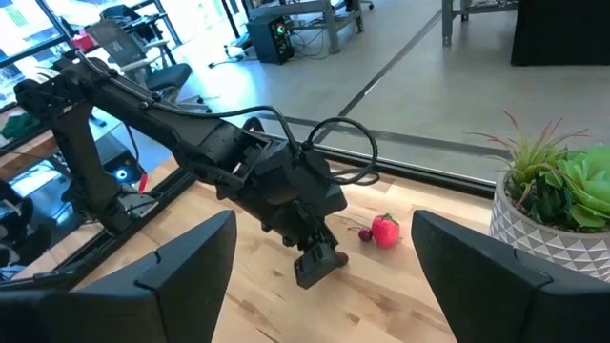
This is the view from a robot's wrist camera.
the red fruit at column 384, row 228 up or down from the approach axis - down
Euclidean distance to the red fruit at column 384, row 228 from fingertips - 39.2 cm
